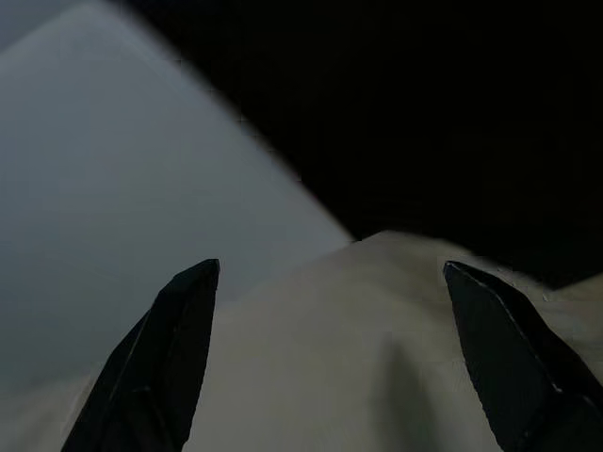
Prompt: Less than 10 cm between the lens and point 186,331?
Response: Yes

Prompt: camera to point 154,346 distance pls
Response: 7.2 cm.

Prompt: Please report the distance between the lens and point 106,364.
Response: About 7.3 cm.

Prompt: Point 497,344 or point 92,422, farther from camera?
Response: Point 497,344, it's more distant.

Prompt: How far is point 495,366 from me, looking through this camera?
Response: Close to 8.6 cm.

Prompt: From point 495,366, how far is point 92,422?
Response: Straight line: 8.1 cm.

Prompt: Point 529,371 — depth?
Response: Depth: 7.2 cm.

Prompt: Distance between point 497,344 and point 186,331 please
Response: ~6.8 cm

